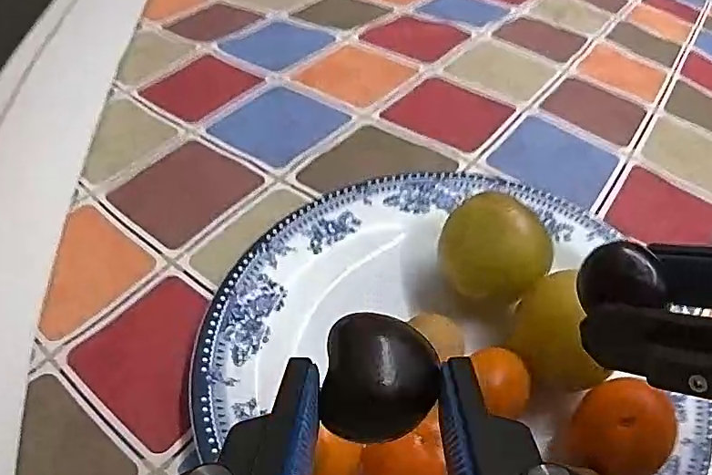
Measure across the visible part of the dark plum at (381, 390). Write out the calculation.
True size ≈ 2.9 cm
Edge pixels: (375, 444), (390, 316)
Size in pixels = √((390 - 375)² + (444 - 316)²) = 129 px
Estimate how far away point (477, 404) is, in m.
0.102
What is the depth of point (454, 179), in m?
0.289
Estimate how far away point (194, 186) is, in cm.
29.7
